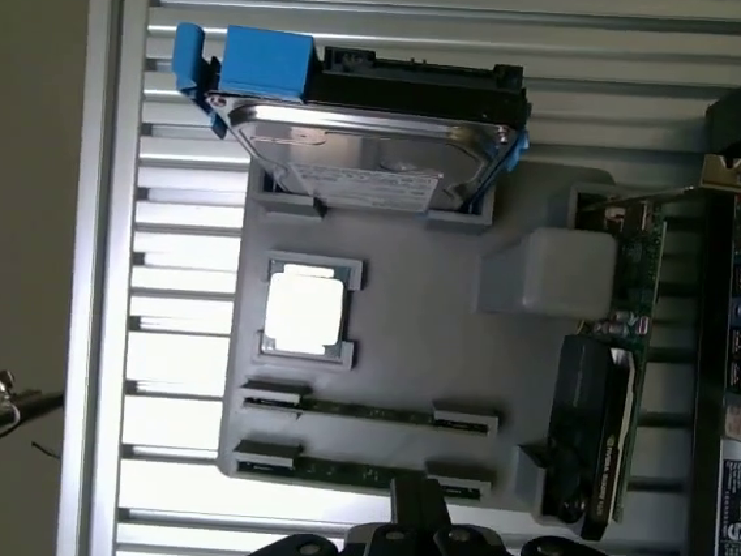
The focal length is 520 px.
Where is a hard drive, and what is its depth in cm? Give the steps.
Position in the image: (351, 129)
Opposite edges: (196, 103), (520, 151)
Size in the image = sqrt((520 - 196)^2 + (151 - 103)^2) = 328 px
Actual size: about 11.0 cm
Distance = focal length * actual size / size in the image = 520 * 11.0 / 328 = 17.4 cm
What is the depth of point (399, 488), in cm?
14.0
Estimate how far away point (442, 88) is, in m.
0.157
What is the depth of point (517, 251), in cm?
19.0
